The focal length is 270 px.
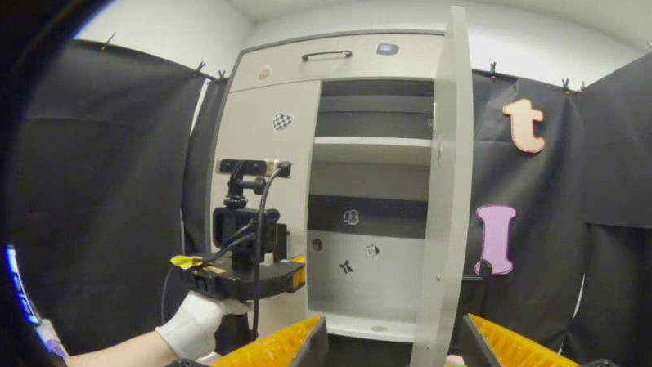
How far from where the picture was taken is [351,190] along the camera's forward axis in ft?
1.391

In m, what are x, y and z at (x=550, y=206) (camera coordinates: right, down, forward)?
(0.446, 0.036, 0.384)

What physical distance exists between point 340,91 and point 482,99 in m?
0.369

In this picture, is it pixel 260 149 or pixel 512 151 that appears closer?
pixel 260 149

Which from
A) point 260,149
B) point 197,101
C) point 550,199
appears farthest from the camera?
point 197,101

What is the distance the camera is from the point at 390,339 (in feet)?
0.769

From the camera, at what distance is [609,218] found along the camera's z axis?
0.908 feet

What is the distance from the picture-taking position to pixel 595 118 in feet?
1.103

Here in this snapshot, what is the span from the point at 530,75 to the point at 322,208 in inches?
24.53

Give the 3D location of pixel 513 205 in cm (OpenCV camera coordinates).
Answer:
(36.1, 3.9, 41.4)

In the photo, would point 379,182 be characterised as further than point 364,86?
Yes

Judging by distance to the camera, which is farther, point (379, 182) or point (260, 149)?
point (379, 182)

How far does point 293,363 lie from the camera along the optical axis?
8.1 cm

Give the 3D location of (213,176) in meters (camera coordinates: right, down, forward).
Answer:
(-0.130, -0.012, 0.283)

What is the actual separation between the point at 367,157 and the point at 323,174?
0.104m

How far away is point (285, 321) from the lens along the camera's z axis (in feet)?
0.822

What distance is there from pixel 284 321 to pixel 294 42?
0.387m

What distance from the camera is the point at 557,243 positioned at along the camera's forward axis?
1.191 ft

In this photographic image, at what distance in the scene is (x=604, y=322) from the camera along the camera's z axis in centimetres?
21.3

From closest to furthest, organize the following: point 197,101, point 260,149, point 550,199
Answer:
1. point 260,149
2. point 550,199
3. point 197,101

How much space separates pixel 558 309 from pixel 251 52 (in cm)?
78.1

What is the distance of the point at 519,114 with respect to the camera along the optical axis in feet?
1.450

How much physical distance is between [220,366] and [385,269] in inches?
14.42
